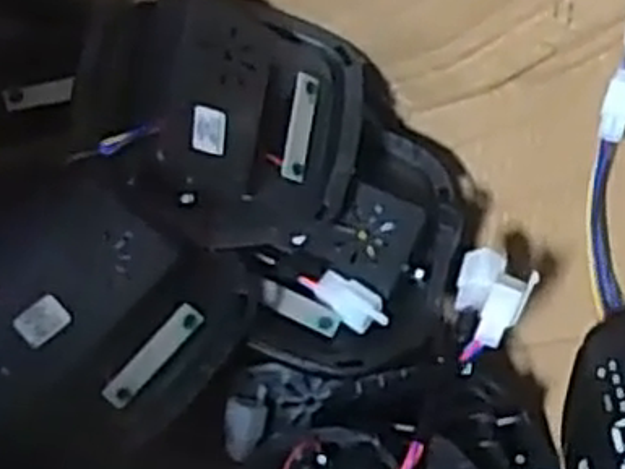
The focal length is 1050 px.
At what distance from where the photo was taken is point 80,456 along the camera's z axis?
50.4cm

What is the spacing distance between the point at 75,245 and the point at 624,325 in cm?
25.4

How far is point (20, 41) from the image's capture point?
554 mm

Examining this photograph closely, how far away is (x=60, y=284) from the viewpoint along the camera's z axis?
1.645ft

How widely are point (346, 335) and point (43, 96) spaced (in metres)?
0.190

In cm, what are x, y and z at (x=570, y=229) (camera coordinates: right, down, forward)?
(13.0, -0.3, 52.1)

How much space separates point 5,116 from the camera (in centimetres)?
53.3

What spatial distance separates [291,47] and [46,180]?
135 millimetres

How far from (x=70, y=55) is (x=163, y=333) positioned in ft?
0.494

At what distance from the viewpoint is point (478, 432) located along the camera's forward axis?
506 mm

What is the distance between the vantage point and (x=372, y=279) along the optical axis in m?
0.511

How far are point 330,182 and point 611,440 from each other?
18.1 cm

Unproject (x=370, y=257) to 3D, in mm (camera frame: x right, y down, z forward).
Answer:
(29, 11, 519)

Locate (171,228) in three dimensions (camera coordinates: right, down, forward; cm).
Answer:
(-6.5, -0.3, 50.6)

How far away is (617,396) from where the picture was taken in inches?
17.05

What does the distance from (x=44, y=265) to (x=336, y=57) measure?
173 millimetres

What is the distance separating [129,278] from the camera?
0.500 metres

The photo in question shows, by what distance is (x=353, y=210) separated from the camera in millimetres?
526
